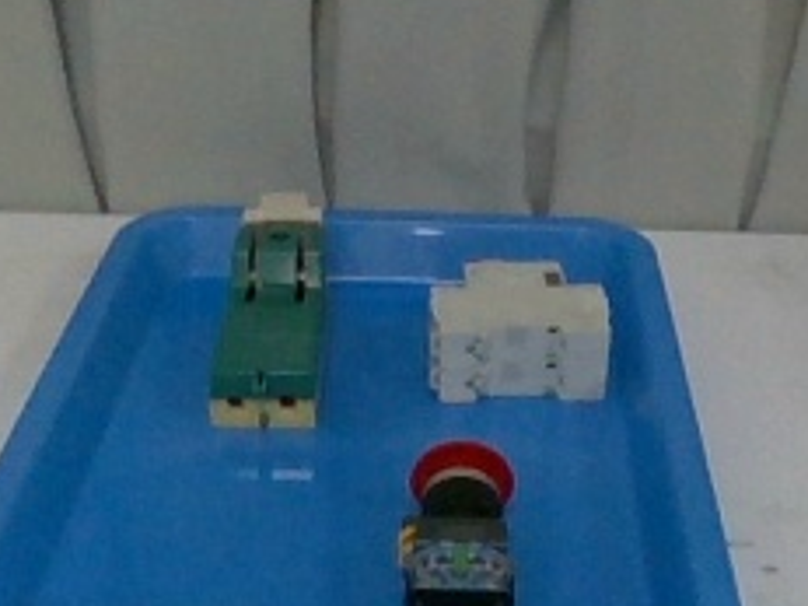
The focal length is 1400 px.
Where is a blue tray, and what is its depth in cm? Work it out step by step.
Pixel: (145, 544)
Opposite edges: (12, 436), (704, 466)
Apparent span = √((704 - 12)² + (466 - 436)²) = 693 px
True span ≈ 25.9 cm
Distance = focal length × true span / apparent span = 1400 × 25.9 / 693 = 52.3 cm
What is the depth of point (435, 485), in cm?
49.9
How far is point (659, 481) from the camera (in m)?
0.531
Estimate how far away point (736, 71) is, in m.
0.700
